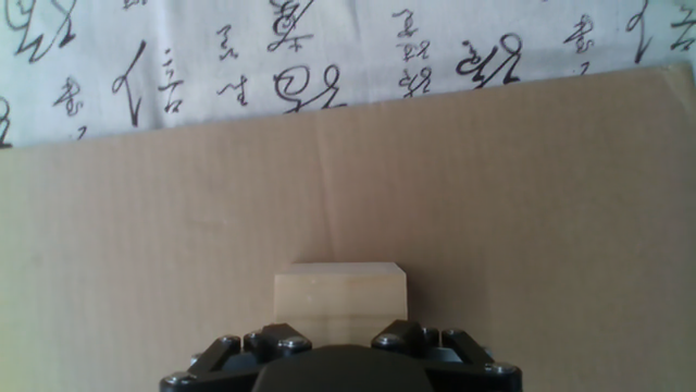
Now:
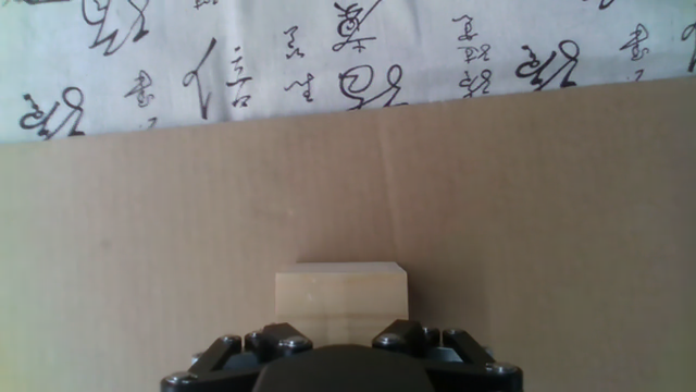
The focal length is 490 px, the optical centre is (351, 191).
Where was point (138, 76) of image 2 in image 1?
[66, 83]
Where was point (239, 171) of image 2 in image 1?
[173, 180]
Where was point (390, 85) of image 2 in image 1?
[328, 86]
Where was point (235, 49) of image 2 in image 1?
[165, 52]
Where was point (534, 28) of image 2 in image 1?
[476, 22]
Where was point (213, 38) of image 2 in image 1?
[143, 41]
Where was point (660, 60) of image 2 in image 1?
[606, 52]
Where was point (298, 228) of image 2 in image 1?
[235, 237]
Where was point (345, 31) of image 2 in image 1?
[281, 29]
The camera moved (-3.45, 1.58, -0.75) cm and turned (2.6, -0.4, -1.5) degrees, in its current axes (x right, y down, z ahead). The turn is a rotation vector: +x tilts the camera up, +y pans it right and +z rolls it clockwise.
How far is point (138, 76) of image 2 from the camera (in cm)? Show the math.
In image 1: (66, 83)
Lens distortion: small
Corrected for the turn = (66, 83) rotated by (-2.6, 0.4, 1.5) degrees = (76, 99)
Parallax in x = 76 - 138 = -62 px
Pixels from centre = 76 - 351 = -275 px
Depth = (focal length × move right - pixels from centre × move ahead) / parallax = (490 × (-3.45) - (-275) × (-0.75)) / (-62) = (-1690.5 - 206.25) / (-62) = -1896.75 / (-62) = 30.6 cm
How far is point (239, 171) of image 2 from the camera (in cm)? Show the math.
In image 1: (173, 180)
Lens distortion: small
Corrected for the turn = (173, 180) rotated by (-2.6, 0.4, 1.5) degrees = (177, 198)
Parallax in x = 177 - 239 = -62 px
Pixels from centre = 177 - 351 = -174 px
Depth = (focal length × move right - pixels from centre × move ahead) / parallax = (490 × (-3.45) - (-174) × (-0.75)) / (-62) = (-1690.5 - 130.5) / (-62) = -1821 / (-62) = 29.4 cm
